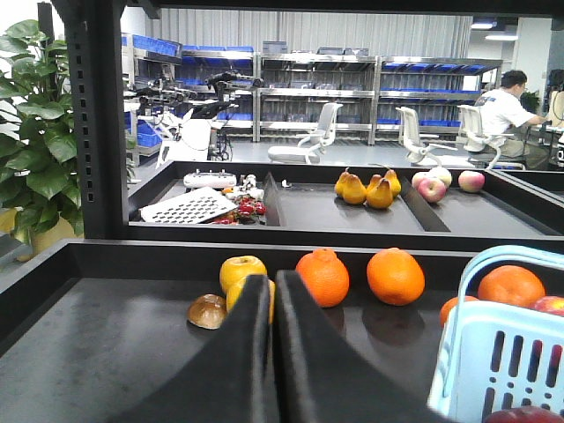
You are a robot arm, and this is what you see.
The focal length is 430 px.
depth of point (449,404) around 0.334 m
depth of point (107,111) around 0.800 m
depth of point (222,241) around 0.899 m
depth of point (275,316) around 0.098 m
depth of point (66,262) around 0.780 m
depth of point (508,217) around 1.257 m
